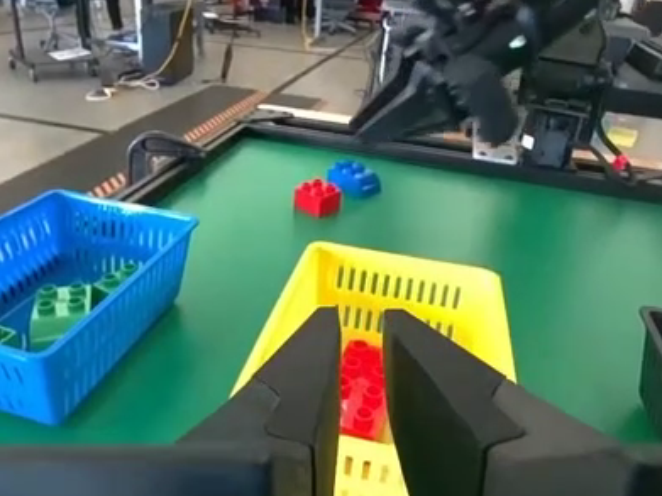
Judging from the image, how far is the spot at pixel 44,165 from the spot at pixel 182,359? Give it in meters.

around 2.663 meters

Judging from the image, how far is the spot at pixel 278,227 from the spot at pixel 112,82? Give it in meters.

around 3.753 meters

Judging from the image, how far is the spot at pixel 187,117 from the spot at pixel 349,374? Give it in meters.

around 3.216 meters

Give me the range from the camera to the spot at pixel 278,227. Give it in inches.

around 19.0 inches

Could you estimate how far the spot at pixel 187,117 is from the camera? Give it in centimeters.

around 326.7 centimeters

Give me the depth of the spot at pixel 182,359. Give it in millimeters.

around 322 millimeters

